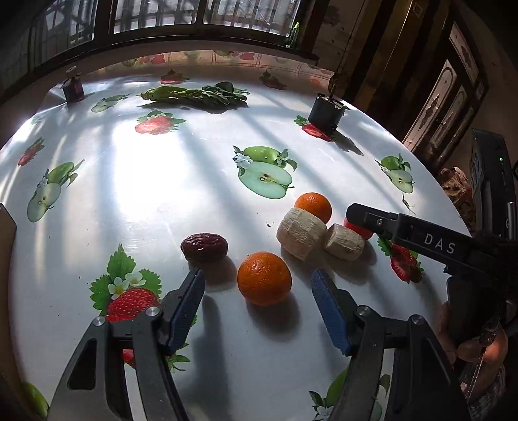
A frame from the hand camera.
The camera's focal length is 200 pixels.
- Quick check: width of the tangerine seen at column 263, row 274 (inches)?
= 1.3
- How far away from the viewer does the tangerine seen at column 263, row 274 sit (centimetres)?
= 11.3
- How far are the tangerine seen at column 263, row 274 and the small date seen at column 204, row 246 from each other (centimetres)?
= 4.3
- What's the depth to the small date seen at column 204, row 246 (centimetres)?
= 12.6
